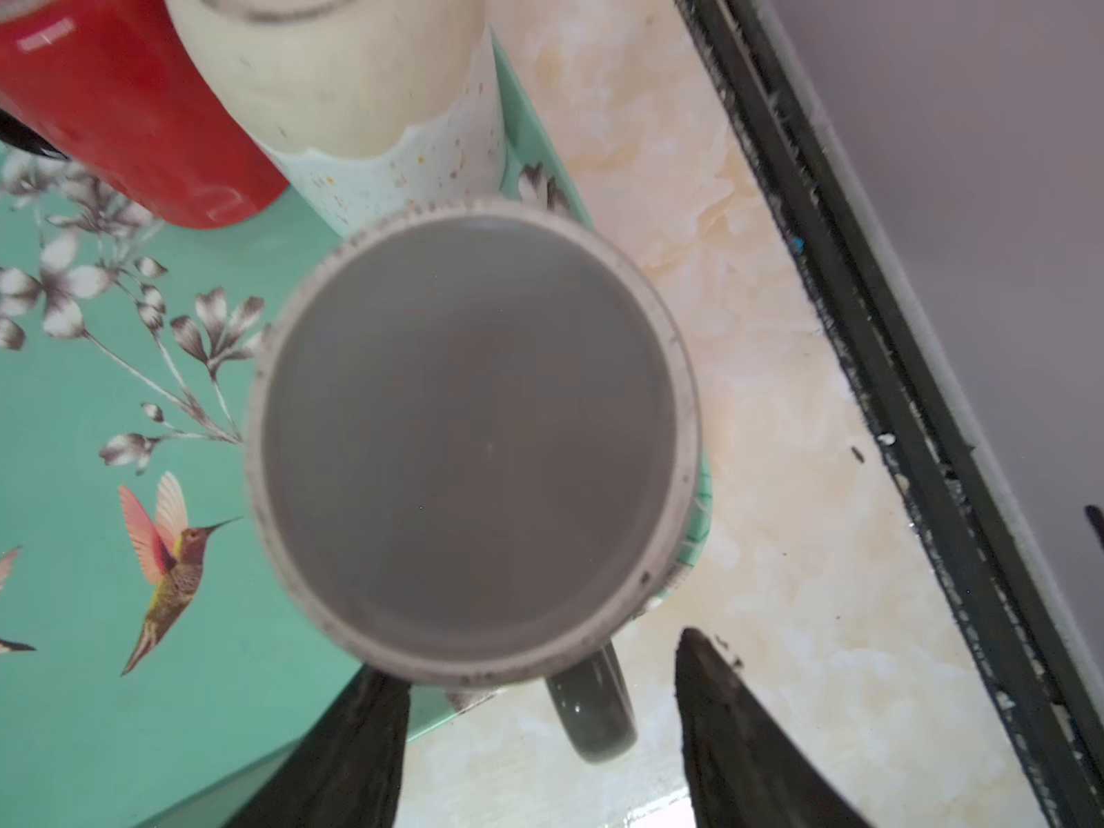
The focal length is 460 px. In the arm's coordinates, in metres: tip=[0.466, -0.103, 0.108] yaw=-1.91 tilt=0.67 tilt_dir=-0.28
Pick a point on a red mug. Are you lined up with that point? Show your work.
Red mug: pixel (82, 67)
Going straight down, the gripper lands at: (546, 579)
Offset right in the image ≈ -0.134 m
Offset up in the image ≈ 0.147 m
Image right, in the arm's axes = (cos(yaw), sin(yaw)) = (cos(-1.91), sin(-1.91)) = (-0.333, -0.943)
Image up, in the arm's axes = (-sin(yaw), cos(yaw)) = (0.943, -0.333)
Move = offset right * image right + offset up * image up = -0.134 * (-0.333, -0.943) + 0.147 * (0.943, -0.333) = (0.183, 0.077) m
New position = tip + move = (0.466, -0.103) + (0.183, 0.077) = (0.649, -0.026) m
Length of the move = sqrt(0.183^2 + 0.077^2) = 0.199 m
Lined up (within 0.02 m)? 0.199 >= 0.02, so no
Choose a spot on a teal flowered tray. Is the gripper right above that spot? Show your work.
Teal flowered tray: pixel (82, 323)
Going straight down, the gripper lands at: (546, 579)
Offset right in the image ≈ -0.202 m
Offset up in the image ≈ 0.101 m
Image right, in the arm's axes = (cos(yaw), sin(yaw)) = (cos(-1.91), sin(-1.91)) = (-0.333, -0.943)
Image up, in the arm's axes = (-sin(yaw), cos(yaw)) = (0.943, -0.333)
Move = offset right * image right + offset up * image up = -0.202 * (-0.333, -0.943) + 0.101 * (0.943, -0.333) = (0.163, 0.157) m
New position = tip + move = (0.466, -0.103) + (0.163, 0.157) = (0.629, 0.054) m
Length of the move = sqrt(0.163^2 + 0.157^2) = 0.226 m
Lined up (within 0.02 m)? 0.226 >= 0.02, so no
